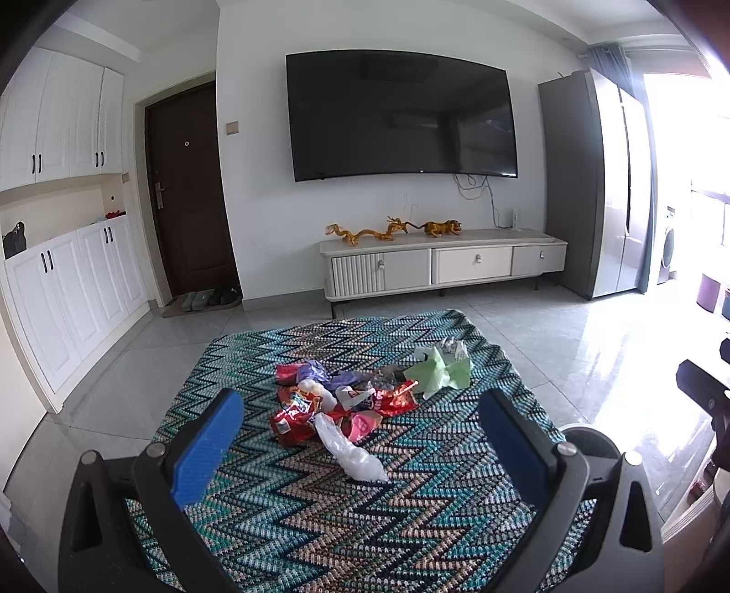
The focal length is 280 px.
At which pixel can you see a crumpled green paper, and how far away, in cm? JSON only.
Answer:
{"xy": [440, 371], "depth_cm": 38.6}

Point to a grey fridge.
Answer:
(593, 182)

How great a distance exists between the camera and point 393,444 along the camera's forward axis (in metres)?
0.320

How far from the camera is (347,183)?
1635 mm

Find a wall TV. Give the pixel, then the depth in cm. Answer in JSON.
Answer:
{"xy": [402, 114], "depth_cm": 144.4}

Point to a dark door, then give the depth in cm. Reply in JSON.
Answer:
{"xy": [187, 191], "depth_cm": 199.1}

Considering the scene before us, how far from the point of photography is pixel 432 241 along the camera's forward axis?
63.06 inches

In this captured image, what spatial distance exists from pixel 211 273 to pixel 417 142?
203.7cm

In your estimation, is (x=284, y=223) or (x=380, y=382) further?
(x=284, y=223)

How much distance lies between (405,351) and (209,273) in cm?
236.7

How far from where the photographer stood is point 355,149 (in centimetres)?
151.2

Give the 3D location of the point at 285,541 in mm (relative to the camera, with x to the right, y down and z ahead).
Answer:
(-77, 239, 203)

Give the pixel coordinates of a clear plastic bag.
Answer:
(351, 451)

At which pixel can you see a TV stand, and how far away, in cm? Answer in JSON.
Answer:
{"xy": [443, 264], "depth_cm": 165.0}

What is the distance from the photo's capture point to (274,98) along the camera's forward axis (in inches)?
52.87

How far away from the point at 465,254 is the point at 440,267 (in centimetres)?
18.2

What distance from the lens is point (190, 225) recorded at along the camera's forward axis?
211.4 cm

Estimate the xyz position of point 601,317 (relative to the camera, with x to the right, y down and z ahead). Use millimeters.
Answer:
(1626, 68, 1381)

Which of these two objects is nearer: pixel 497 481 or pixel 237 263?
pixel 497 481

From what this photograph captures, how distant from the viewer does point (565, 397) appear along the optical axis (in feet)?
2.874

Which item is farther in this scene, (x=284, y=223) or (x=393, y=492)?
(x=284, y=223)

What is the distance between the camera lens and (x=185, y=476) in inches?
2.32

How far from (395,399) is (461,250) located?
1474 millimetres
